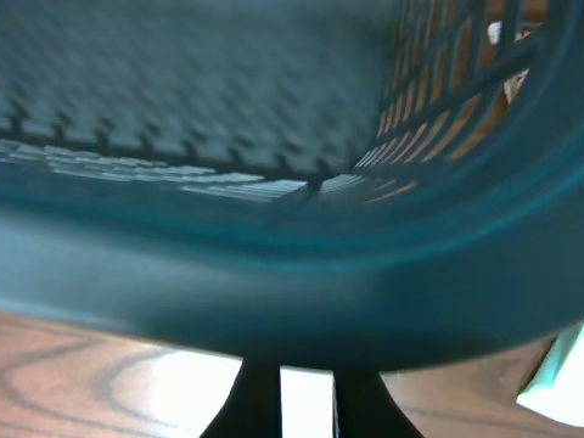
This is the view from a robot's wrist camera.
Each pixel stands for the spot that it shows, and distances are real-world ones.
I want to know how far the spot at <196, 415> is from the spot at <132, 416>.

~5.8 centimeters

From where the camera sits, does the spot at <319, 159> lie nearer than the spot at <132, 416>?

yes

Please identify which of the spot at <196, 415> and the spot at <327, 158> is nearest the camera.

the spot at <327, 158>

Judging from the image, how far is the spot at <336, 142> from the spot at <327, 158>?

~1.4 centimeters

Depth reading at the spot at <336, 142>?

~29.8 centimeters

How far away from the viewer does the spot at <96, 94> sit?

~31.9 centimeters

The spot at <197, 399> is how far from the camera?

~34.5 centimeters

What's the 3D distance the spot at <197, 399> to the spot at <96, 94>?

~26.7 centimeters

